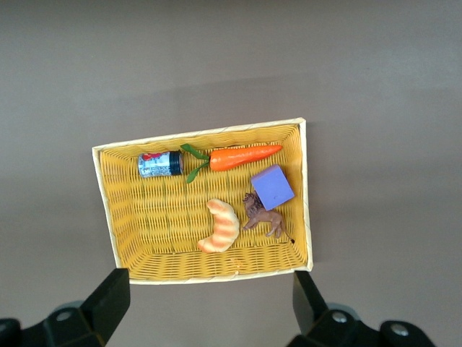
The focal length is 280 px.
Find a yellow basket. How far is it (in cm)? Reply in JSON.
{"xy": [157, 216], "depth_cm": 59.4}
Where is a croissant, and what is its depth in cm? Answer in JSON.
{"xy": [225, 234], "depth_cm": 55.8}
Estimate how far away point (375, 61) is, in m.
0.531
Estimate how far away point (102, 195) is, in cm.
53.0
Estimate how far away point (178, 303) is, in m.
0.631
